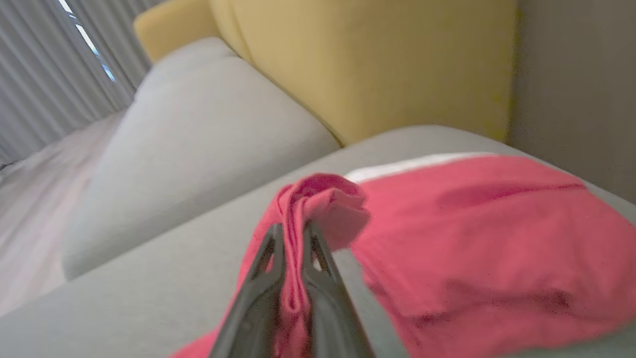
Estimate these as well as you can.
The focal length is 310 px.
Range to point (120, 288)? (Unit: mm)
296

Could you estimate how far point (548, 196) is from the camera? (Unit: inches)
8

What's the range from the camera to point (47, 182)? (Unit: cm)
199

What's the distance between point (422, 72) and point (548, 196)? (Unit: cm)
33

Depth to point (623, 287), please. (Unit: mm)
161

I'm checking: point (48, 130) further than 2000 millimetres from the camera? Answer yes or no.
yes

